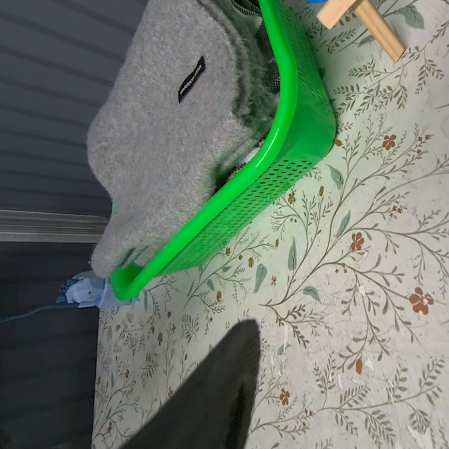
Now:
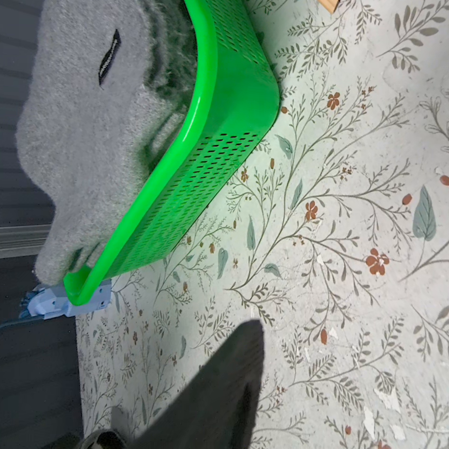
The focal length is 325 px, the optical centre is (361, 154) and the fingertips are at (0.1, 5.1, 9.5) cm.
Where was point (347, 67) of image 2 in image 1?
[406, 113]
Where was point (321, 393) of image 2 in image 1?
[351, 422]
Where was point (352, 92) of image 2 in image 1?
[409, 137]
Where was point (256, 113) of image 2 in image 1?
[314, 144]
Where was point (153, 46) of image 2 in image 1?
[239, 78]
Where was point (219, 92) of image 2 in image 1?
[294, 125]
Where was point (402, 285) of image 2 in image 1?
[445, 327]
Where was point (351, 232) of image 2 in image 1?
[396, 268]
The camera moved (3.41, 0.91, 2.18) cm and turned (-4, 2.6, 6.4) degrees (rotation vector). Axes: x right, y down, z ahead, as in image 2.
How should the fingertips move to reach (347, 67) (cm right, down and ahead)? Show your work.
Same point in image 1: (406, 113)
Lens distortion: small
Corrected for the turn = (406, 113) rotated by (4, -2.6, -6.4) degrees = (385, 86)
Shift in x = 385 − 347 = 38 px
Pixels from centre = 385 − 361 = 24 px
Depth = (focal length × move right − pixels from centre × move ahead) / shift = (325 × 3.41 − 24 × 2.18) / 38 = (1108.25 − 52.32) / 38 = 1055.93 / 38 = 27.8 cm
Right of the camera ≈ -1.2 cm
Down from the camera ≈ -7.0 cm
From the fingertips = (right, down, depth) − fingertips = (-1.2, -7.0, 27.8) − (0.1, 5.1, 9.5) = (-1.3, -12.1, 18.3) cm
Between the fingers? no
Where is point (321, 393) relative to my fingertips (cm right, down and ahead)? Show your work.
Same point in image 1: (351, 422)
Lens distortion: small
Corrected for the turn = (351, 422) rotated by (4, -2.6, -6.4) degrees = (364, 386)
Shift in x = 364 − 321 = 43 px
Pixels from centre = 364 − 361 = 3 px
Depth = (focal length × move right − pixels from centre × move ahead) / shift = (325 × 3.41 − 3 × 2.18) / 43 = (1108.25 − 6.54) / 43 = 1101.71 / 43 = 25.6 cm
Right of the camera ≈ -3.2 cm
Down from the camera ≈ 17.6 cm
From the fingertips = (right, down, depth) − fingertips = (-3.2, 17.6, 25.6) − (0.1, 5.1, 9.5) = (-3.3, 12.5, 16.1) cm
Between the fingers? no
